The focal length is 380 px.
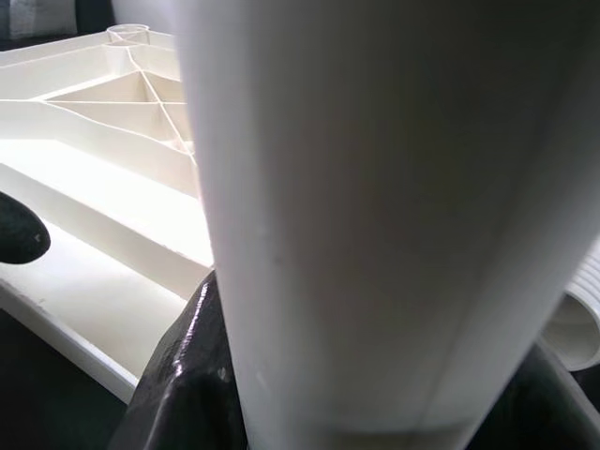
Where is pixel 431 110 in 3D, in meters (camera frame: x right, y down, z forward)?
(0.014, -0.012, 0.040)

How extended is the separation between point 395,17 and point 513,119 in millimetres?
17

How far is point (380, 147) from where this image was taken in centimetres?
4.2

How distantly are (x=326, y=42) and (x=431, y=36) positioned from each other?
10 mm

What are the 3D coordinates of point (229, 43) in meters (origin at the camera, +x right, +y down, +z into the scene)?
(-0.008, -0.020, 0.044)

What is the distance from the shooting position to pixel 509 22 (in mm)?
37

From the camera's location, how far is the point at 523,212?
0.048 m

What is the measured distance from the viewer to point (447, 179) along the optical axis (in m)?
0.044

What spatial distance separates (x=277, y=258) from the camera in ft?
0.172

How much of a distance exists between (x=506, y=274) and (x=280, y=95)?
0.039m

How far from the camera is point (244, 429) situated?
2.40 inches

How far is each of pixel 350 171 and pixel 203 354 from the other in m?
0.036

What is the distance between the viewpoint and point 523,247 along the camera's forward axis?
0.051 metres

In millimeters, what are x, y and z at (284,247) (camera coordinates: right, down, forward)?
(-2, 4, 51)

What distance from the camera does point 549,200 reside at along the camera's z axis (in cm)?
4.8

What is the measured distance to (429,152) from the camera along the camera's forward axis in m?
0.042
